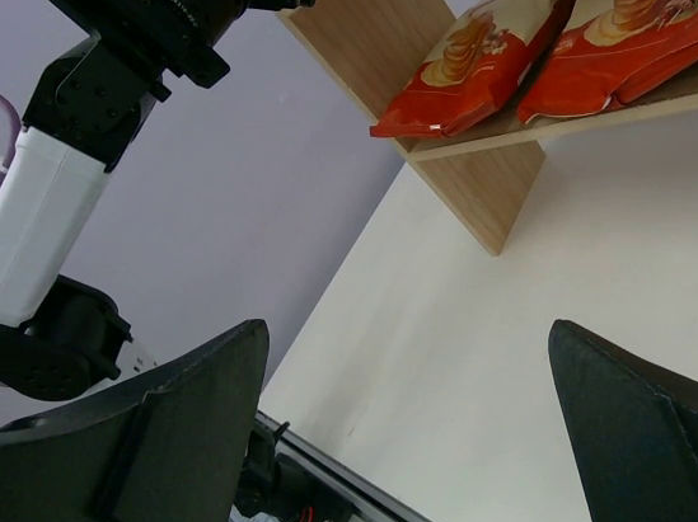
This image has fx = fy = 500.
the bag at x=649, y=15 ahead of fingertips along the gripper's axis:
33 cm
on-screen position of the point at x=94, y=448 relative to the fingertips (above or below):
Below
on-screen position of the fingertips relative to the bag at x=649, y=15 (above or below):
Below
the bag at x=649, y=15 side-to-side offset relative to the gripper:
Right: 20 cm
